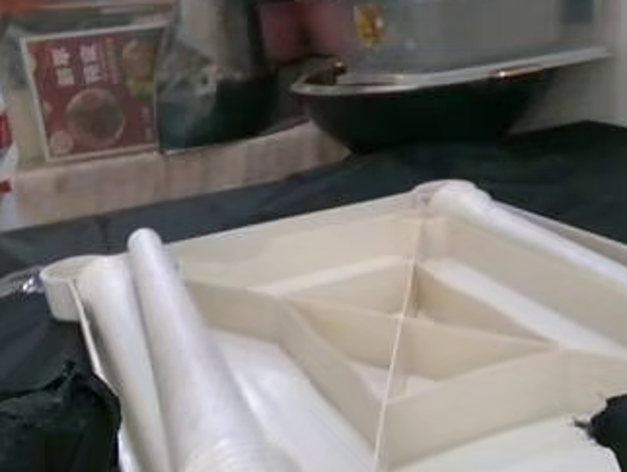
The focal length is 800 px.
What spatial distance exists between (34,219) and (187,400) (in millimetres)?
997

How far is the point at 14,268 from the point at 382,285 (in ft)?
1.349

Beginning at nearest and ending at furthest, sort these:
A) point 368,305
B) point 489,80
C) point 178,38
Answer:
1. point 368,305
2. point 489,80
3. point 178,38

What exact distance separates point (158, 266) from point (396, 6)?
23.48 inches

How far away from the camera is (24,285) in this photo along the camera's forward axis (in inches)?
27.95

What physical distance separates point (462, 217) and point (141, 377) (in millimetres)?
329

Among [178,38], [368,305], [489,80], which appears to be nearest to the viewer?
[368,305]

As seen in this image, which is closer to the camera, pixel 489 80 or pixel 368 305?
pixel 368 305

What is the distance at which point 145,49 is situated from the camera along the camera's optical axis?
1.270 metres

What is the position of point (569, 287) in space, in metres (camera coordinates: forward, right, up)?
(0.516, 0.168, -0.035)

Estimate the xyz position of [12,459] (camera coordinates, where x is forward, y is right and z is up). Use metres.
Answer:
(0.075, -0.029, -0.022)

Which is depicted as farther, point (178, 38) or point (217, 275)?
point (178, 38)

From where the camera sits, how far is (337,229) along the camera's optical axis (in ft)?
2.204

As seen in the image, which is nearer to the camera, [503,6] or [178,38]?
[503,6]

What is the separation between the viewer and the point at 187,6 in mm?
1272

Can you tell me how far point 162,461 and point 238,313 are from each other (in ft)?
0.751

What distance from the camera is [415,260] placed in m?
0.575

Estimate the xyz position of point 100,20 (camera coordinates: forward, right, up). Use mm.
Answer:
(1248, -326, 326)

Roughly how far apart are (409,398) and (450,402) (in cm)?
2.3

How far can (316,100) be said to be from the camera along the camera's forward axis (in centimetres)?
108.9

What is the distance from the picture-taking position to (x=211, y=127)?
1.303 metres

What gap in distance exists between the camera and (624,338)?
1.525 ft

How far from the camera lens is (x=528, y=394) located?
0.404 meters
